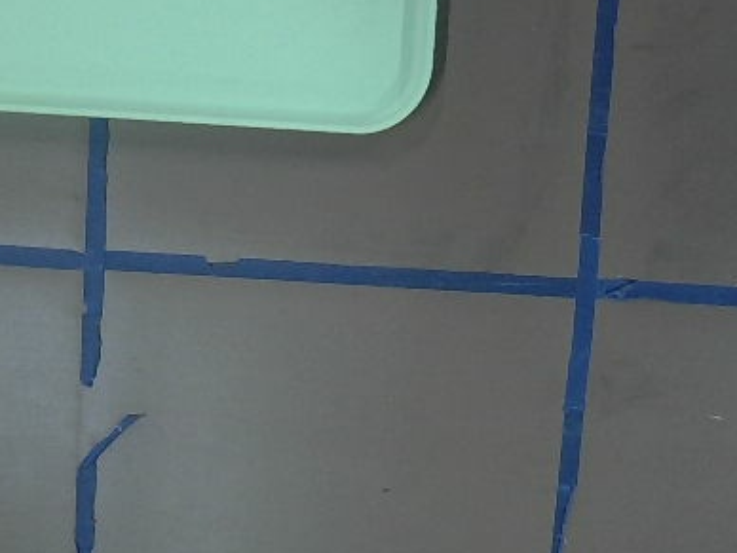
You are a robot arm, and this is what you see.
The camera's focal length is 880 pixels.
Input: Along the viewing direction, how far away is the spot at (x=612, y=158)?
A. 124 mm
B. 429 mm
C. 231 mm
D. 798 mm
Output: B
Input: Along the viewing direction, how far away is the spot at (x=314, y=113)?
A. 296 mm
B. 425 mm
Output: B
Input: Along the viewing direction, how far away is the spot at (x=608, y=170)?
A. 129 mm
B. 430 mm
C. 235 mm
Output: B
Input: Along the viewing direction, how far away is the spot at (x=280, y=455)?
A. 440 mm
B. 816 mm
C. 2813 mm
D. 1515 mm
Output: A
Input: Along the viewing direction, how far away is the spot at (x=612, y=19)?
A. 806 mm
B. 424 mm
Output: B
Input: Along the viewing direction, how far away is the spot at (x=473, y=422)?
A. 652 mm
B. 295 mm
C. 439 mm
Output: C
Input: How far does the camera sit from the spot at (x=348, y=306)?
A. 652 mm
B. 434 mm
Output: B
